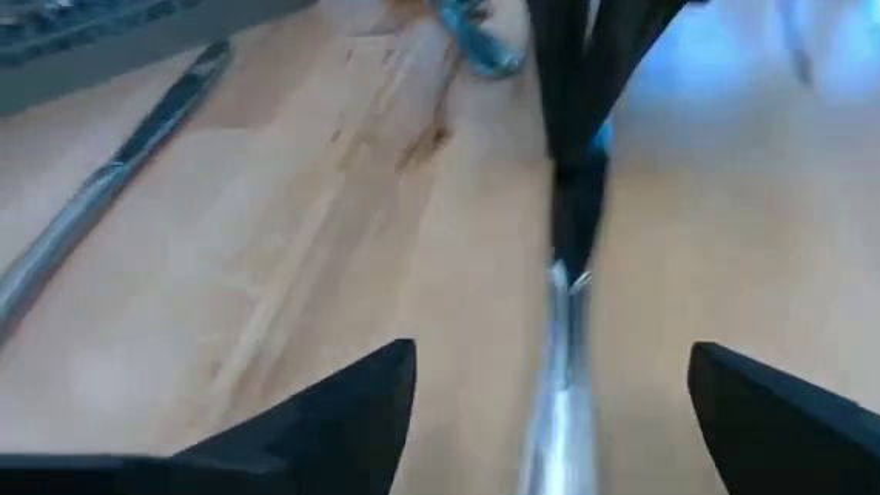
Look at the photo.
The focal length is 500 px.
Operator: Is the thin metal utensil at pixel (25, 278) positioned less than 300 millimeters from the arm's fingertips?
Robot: yes
